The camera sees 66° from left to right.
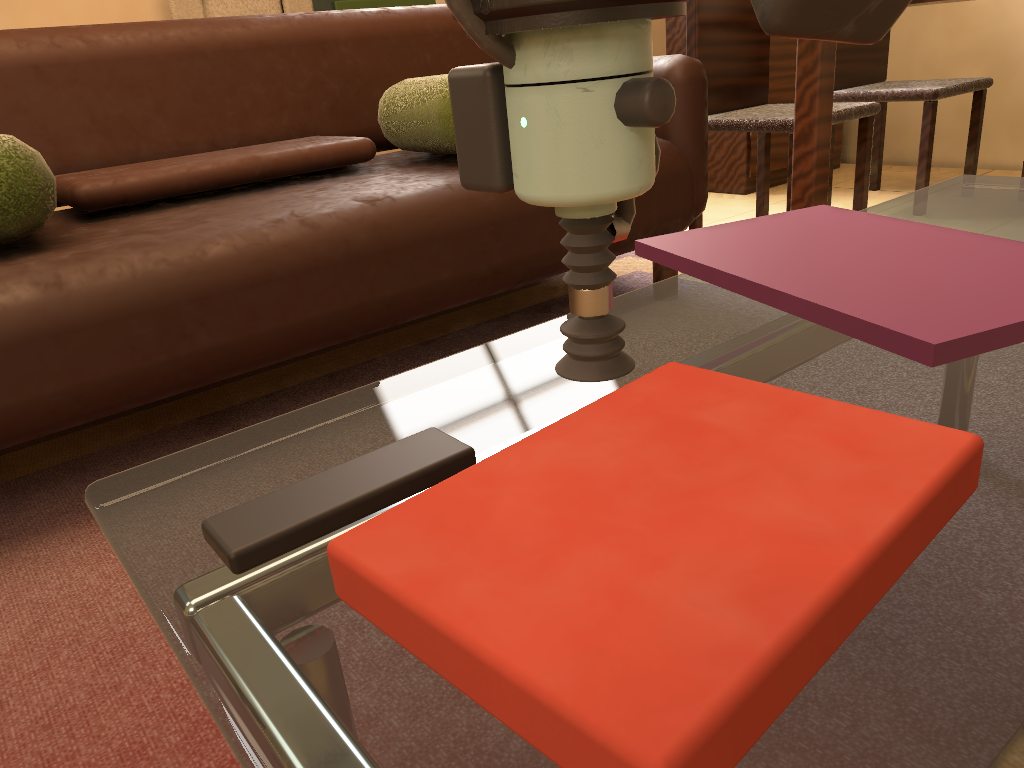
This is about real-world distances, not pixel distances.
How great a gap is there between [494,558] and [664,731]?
11.6 cm

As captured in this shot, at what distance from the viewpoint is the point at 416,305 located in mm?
1618

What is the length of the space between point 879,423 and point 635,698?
0.242 m

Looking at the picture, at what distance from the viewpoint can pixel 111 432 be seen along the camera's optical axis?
5.625ft

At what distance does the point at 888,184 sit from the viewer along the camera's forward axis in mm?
3474

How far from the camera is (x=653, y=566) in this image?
13.04 inches

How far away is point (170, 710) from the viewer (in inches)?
36.35

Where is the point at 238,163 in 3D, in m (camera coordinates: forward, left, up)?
(1.739, 0.606, 0.488)

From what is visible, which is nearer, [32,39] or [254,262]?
[254,262]

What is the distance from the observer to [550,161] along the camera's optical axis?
204mm

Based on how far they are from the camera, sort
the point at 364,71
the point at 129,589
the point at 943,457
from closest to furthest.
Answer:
the point at 943,457 → the point at 129,589 → the point at 364,71

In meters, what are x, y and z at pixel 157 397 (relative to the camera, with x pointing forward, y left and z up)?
(1.370, 0.619, -0.024)

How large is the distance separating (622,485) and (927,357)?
0.314 metres

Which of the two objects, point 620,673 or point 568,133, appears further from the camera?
point 620,673

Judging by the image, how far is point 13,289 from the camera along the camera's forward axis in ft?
3.921

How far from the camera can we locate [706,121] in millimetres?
2018

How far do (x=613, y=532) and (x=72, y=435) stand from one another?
5.567ft

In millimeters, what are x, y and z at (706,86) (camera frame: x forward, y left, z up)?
(1986, -492, 752)

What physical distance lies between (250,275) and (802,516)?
1.211 meters

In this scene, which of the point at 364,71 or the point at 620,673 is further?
the point at 364,71

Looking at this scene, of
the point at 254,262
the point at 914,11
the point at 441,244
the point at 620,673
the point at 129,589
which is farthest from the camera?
the point at 914,11

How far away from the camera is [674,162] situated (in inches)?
78.25

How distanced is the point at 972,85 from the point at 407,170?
2210mm
